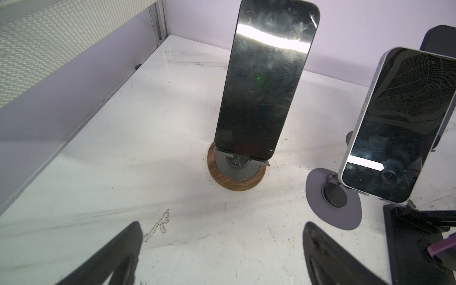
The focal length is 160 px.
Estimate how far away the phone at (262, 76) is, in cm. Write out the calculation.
Real size ≈ 7.1 cm
Edges: (227, 69), (297, 83)
Size in the image = √((297 − 227)² + (83 − 69)²) = 71 px
Distance = focal length × real size ÷ size in the image = 160 × 7.1 ÷ 71 = 16.0 cm
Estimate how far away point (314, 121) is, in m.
0.324
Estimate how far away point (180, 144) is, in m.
0.265
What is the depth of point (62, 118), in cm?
27.9
